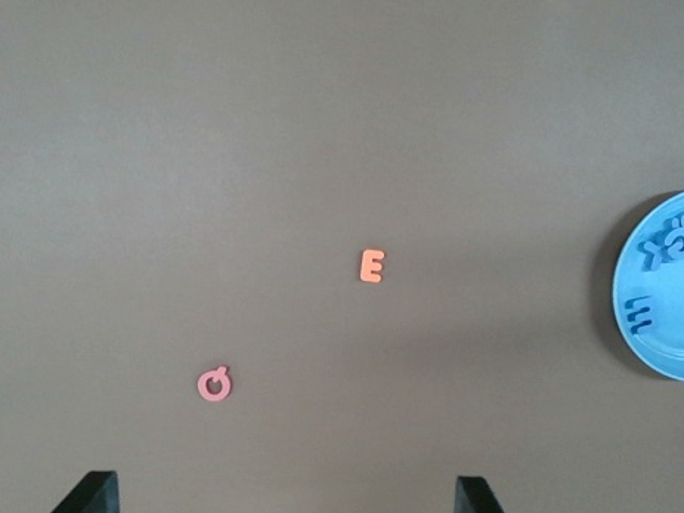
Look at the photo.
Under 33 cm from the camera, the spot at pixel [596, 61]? No.
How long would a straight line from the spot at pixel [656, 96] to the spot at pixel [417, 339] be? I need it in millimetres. 337 mm.
